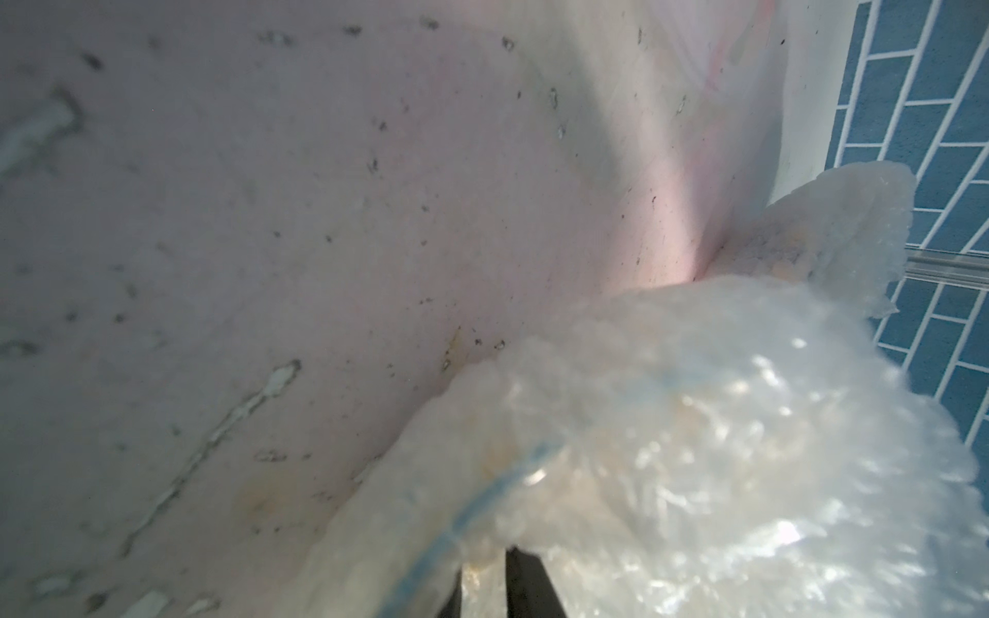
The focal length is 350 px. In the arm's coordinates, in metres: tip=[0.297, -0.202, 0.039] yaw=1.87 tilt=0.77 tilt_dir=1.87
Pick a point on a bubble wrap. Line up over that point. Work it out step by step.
Bubble wrap: pixel (829, 237)
Spot straight below the gripper: (432, 468)
Offset right in the picture ≈ 0.221 m
Offset up in the picture ≈ 0.044 m
Picture right, in the arm's axes = (cos(yaw), sin(yaw)) = (cos(1.87), sin(1.87)) = (-0.295, 0.956)
Picture up, in the arm's axes = (-sin(yaw), cos(yaw)) = (-0.956, -0.295)
Move = offset right · picture right + offset up · picture up = 0.221 · (-0.295, 0.956) + 0.044 · (-0.956, -0.295) = (-0.107, 0.198) m
New position = tip + move = (0.297, -0.202) + (-0.107, 0.198) = (0.190, -0.004) m
Length of the move = √((-0.107)² + 0.198²) = 0.225 m
Already lined up (within 0.02 m)? 0.225 ≥ 0.02, so no
